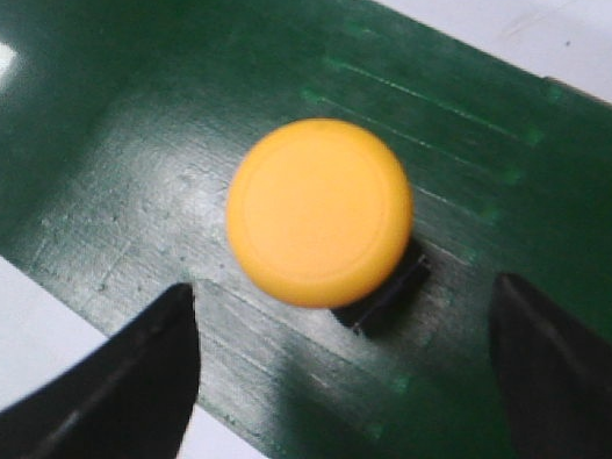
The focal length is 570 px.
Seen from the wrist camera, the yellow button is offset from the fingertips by 0.3 inches left.
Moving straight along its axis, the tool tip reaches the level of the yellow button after 0.5 inches.
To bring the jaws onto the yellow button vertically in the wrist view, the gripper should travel 0.8 inches up.
